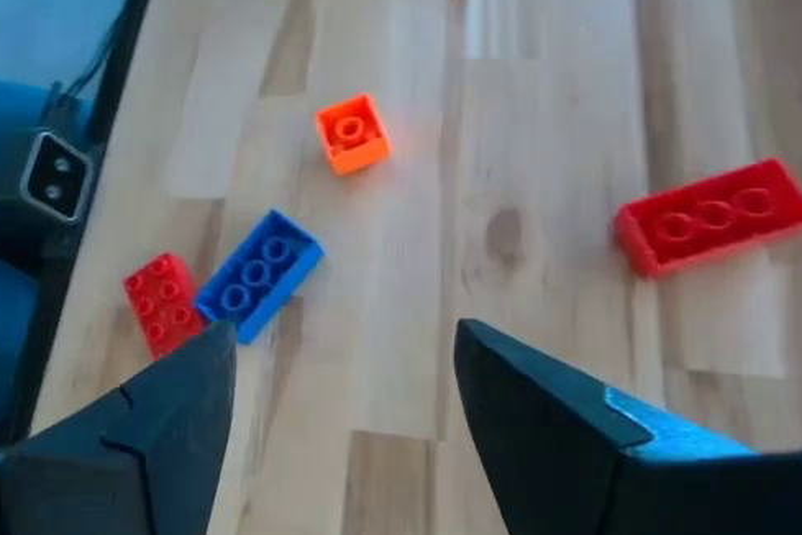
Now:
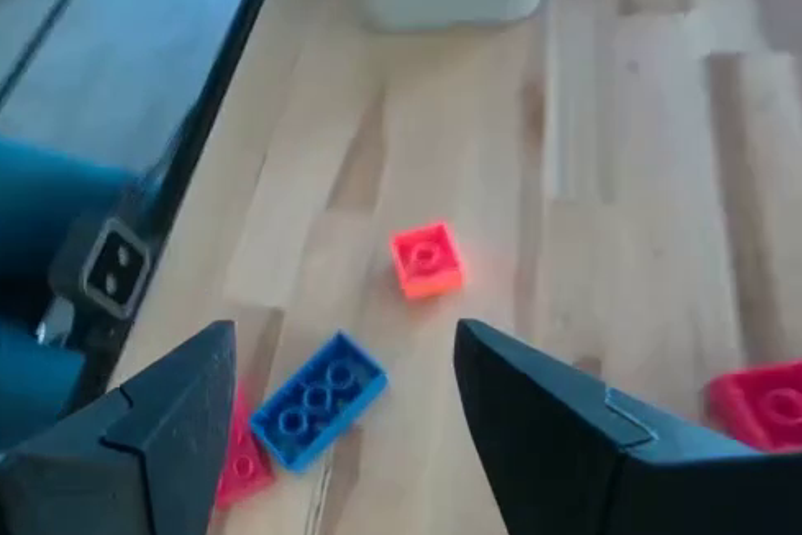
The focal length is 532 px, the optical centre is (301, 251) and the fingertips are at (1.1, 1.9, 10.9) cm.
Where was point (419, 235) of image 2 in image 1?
[342, 109]
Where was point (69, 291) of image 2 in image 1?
[14, 203]
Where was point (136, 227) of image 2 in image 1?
[73, 137]
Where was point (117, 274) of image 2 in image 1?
[59, 182]
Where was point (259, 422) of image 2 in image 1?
[206, 303]
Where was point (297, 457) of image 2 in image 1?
[243, 326]
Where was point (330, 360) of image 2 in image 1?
[266, 237]
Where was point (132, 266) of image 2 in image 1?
[73, 173]
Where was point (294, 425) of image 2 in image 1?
[237, 301]
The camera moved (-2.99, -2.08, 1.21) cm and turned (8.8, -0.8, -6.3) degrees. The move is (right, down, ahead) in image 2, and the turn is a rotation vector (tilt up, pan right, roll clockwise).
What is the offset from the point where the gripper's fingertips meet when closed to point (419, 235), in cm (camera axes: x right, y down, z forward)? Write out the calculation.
Match in image 1: (342, 109)
Lens distortion: small
Without the rotation = (342, 109) rotated by (-8.8, 0.8, 6.3) degrees = (359, 199)
Parallax in x = 359 - 419 = -60 px
Pixels from centre = 359 - 301 = 58 px
Depth = (focal length · move right - pixels from centre · move ahead) / parallax = (532 · (-2.99) - 58 · 1.21) / (-60) = (-1590.68 - 70.18) / (-60) = -1660.86 / (-60) = 27.7 cm
Right of the camera = (x - centre x) · depth / focal length = (419 - 301) · 27.7 / 532 = 6.1 cm
Down from the camera = (y - centre y) · depth / focal length = (235 - 251) · 27.7 / 532 = -0.8 cm
From the fingertips = (right, down, depth) - fingertips = (6.1, -0.8, 27.7) - (1.1, 1.9, 10.9) = (5.0, -2.7, 16.8) cm
Is that point where the fingertips would close? no
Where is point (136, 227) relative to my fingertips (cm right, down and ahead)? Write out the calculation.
Match in image 1: (73, 137)
Lens distortion: small
Without the rotation = (73, 137) rotated by (-8.8, 0.8, 6.3) degrees = (96, 198)
Parallax in x = 96 - 136 = -40 px
Pixels from centre = 96 - 301 = -205 px
Depth = (focal length · move right - pixels from centre · move ahead) / parallax = (532 · (-2.99) - (-205) · 1.21) / (-40) = (-1590.68 - (-248.05)) / (-40) = -1342.63 / (-40) = 33.6 cm
Right of the camera = (x - centre x) · depth / focal length = (136 - 301) · 33.6 / 532 = -10.4 cm
Down from the camera = (y - centre y) · depth / focal length = (227 - 251) · 33.6 / 532 = -1.5 cm
From the fingertips = (right, down, depth) - fingertips = (-10.4, -1.5, 33.6) - (1.1, 1.9, 10.9) = (-11.5, -3.4, 22.7) cm
Is that point where the fingertips would close? no
